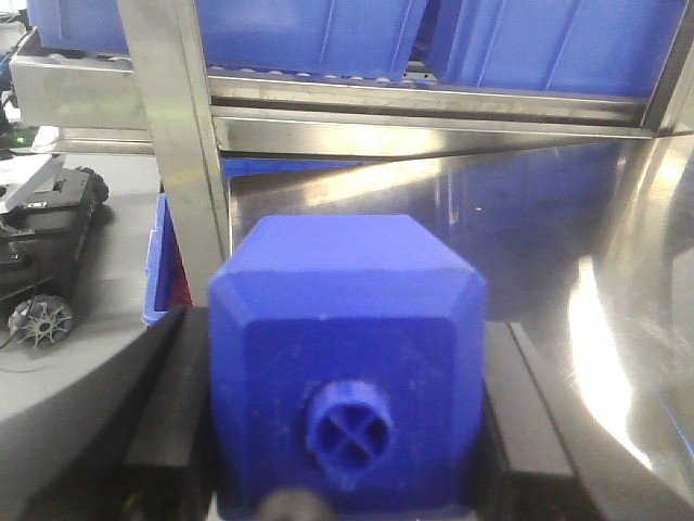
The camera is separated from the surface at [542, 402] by 81 millimeters.
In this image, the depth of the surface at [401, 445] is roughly 76 millimeters.
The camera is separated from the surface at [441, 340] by 72 millimeters.
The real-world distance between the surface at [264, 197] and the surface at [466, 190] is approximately 221 millimeters.
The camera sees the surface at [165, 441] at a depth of 72 millimeters.
